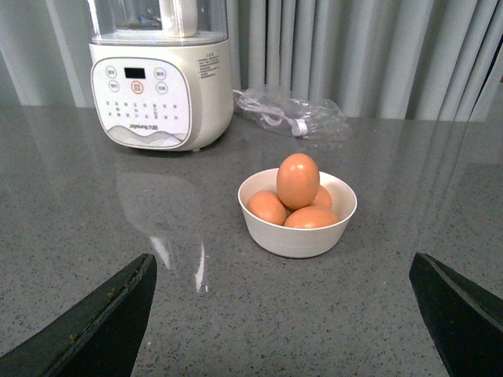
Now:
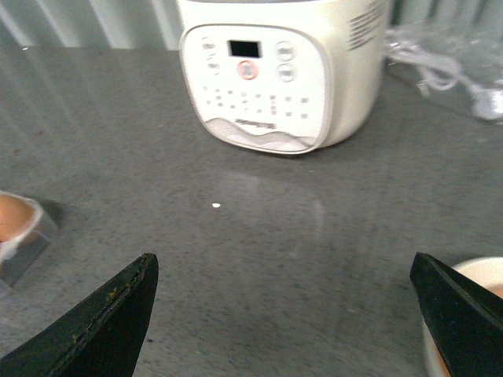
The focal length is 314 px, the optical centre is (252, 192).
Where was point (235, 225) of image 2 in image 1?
[127, 189]
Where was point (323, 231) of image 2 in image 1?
[190, 187]
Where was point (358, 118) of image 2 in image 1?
[215, 127]
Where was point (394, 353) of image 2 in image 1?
[229, 229]
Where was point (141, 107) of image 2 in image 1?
[50, 137]
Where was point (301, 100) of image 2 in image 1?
[173, 106]
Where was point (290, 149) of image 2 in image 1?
[169, 145]
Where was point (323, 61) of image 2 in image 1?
[183, 79]
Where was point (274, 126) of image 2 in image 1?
[157, 127]
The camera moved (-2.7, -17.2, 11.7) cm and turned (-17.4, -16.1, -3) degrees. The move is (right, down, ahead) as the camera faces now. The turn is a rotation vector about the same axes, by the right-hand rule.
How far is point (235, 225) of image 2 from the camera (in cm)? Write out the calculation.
In image 1: (127, 189)
Lens distortion: small
Without the rotation = (127, 189) rotated by (17.4, 16.1, 3) degrees = (221, 89)
Shift in y = 89 - 225 = -136 px
Pixels from centre = 89 - 192 = -103 px
Depth = (focal length * move down - pixels from centre * move ahead) / shift = (314 * (-17.2) - (-103) * 11.7) / (-136) = (-5400.8 - (-1205.1)) / (-136) = -4195.7 / (-136) = 30.9 cm
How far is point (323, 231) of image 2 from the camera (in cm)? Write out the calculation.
In image 1: (190, 187)
Lens distortion: small
Without the rotation = (190, 187) rotated by (17.4, 16.1, 3) degrees = (282, 87)
Shift in y = 87 - 231 = -144 px
Pixels from centre = 87 - 192 = -105 px
Depth = (focal length * move down - pixels from centre * move ahead) / shift = (314 * (-17.2) - (-105) * 11.7) / (-144) = (-5400.8 - (-1228.5)) / (-144) = -4172.3 / (-144) = 29.0 cm
